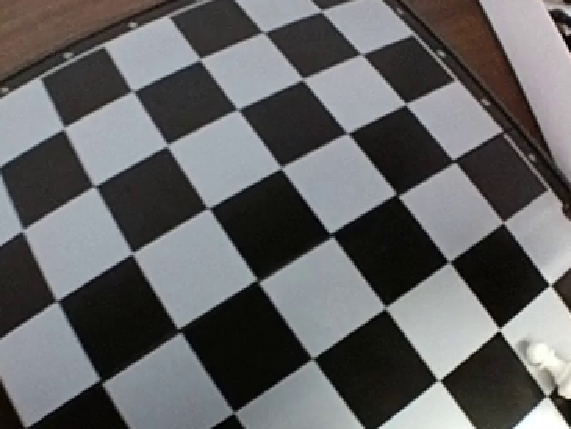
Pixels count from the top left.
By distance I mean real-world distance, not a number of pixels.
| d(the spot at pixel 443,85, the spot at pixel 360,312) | 0.113m |
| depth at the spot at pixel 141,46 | 0.219m |
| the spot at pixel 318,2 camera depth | 0.240m |
